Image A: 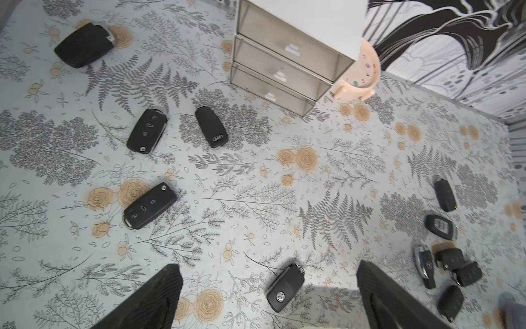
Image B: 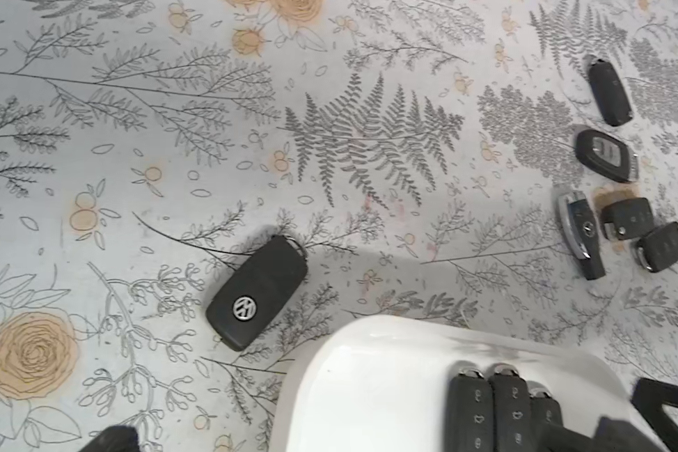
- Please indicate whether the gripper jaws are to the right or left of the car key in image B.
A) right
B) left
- B
